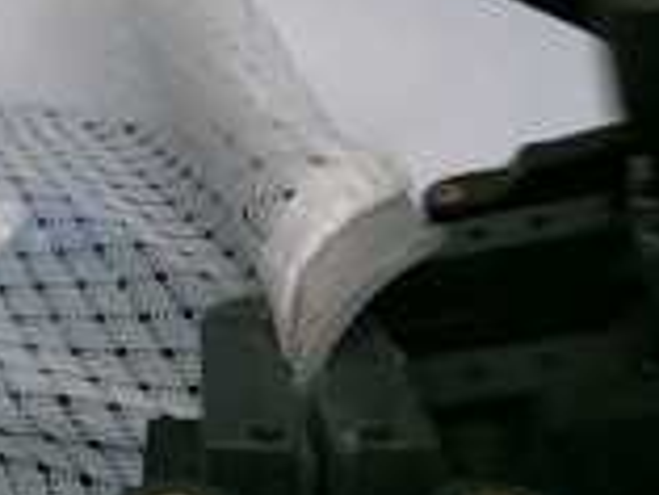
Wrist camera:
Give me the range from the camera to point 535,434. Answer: Somewhere near 114 mm.
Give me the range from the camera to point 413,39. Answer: Somewhere near 393 mm.
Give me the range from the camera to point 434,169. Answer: Somewhere near 328 mm.
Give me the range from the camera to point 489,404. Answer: Somewhere near 113 mm.
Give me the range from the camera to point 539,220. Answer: Somewhere near 155 mm.
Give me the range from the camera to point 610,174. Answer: Somewhere near 157 mm.
